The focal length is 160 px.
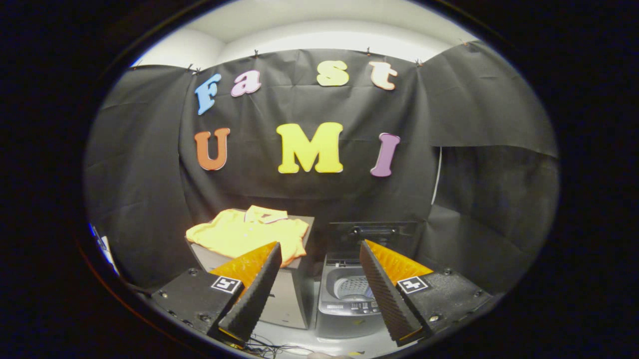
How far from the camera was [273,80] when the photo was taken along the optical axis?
0.765 m

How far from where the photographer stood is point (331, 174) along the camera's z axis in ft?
2.921

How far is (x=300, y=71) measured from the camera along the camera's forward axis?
756mm

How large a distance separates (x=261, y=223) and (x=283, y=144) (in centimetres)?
53.0

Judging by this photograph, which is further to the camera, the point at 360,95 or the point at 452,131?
the point at 360,95

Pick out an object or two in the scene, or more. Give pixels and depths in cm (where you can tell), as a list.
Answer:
- grey box [289,294]: 34.7 cm
- yellow polo shirt [247,234]: 40.8 cm
- small grey washing machine [344,299]
- light floor [289,339]
- black cloth wall [319,189]: 90.7 cm

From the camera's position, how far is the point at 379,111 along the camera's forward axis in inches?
32.10

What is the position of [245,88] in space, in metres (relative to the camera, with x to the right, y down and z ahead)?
(-0.507, -0.688, 0.768)

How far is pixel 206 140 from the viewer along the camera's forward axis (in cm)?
82.2

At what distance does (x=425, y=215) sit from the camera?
81.8cm

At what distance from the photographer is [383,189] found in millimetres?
917

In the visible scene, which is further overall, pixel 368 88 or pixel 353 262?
pixel 368 88

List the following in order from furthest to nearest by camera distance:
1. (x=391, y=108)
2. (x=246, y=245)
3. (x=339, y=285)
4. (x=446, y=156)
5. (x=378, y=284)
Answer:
(x=391, y=108) > (x=446, y=156) > (x=339, y=285) > (x=246, y=245) > (x=378, y=284)

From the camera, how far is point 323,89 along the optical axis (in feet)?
2.575

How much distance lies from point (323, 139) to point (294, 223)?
538 mm

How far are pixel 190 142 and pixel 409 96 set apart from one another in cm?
152.7

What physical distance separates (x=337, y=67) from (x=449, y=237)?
1328 millimetres

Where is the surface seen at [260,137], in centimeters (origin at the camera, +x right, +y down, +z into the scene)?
(-36.2, -28.9, 83.2)
